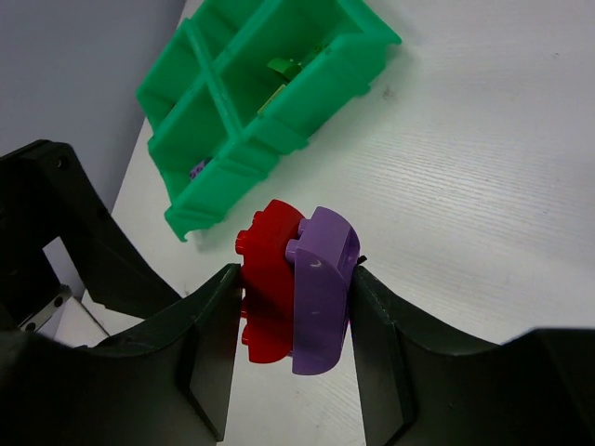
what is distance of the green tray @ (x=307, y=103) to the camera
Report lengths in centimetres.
37.6 centimetres

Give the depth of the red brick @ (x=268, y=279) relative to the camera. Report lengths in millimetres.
133 millimetres

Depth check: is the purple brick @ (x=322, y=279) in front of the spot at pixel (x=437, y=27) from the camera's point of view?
yes

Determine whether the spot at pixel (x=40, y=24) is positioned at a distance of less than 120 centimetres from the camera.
yes

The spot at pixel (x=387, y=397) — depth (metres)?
0.082 metres

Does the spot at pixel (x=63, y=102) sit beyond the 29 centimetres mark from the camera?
yes

